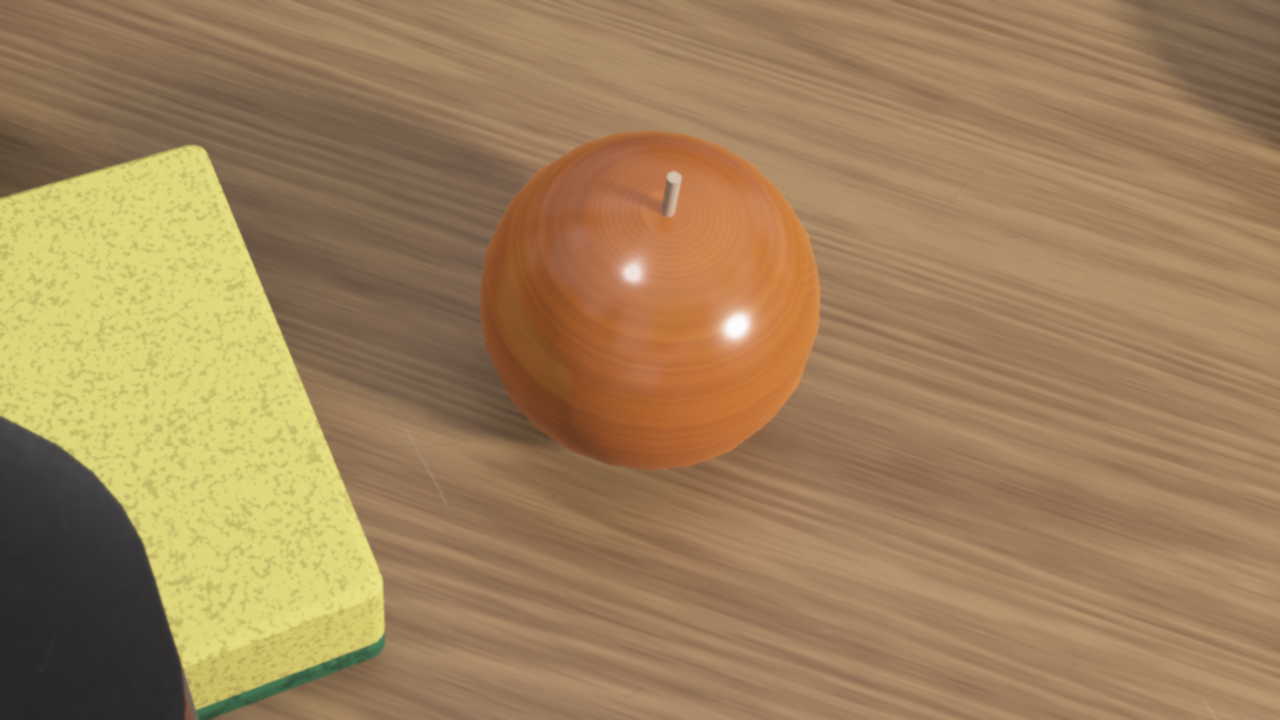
| depth of point (742,428) | 34.0cm |
| depth of point (477,266) | 38.8cm |
| depth of point (111,379) | 33.2cm |
| depth of point (311,343) | 37.5cm |
| depth of point (697,439) | 33.6cm |
